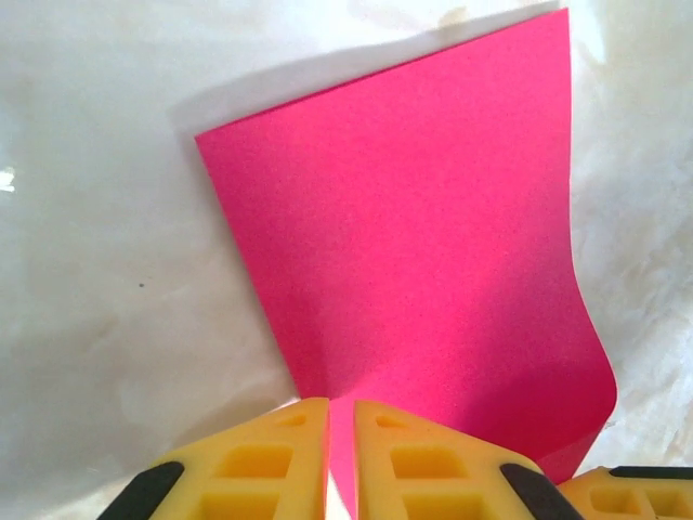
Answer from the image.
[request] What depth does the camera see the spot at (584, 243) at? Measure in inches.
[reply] 5.3
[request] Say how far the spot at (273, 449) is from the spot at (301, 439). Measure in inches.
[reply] 0.2
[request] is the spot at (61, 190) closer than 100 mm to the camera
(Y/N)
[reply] Y.
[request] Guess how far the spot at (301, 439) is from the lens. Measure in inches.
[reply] 2.8
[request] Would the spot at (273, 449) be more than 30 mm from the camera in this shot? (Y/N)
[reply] Y.
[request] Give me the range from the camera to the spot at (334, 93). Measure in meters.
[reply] 0.084
